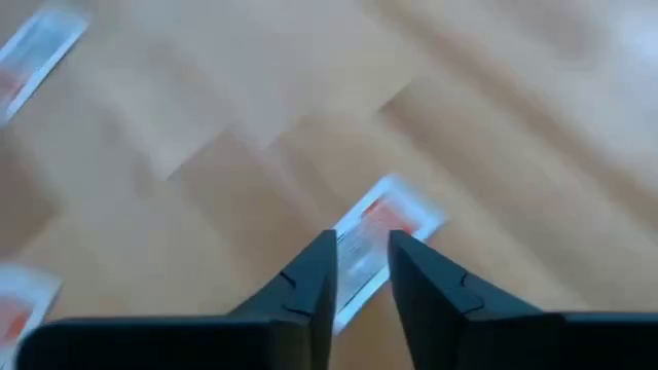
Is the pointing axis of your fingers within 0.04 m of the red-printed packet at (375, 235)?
Yes.
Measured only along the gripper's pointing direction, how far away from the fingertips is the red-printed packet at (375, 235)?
1.3 in.
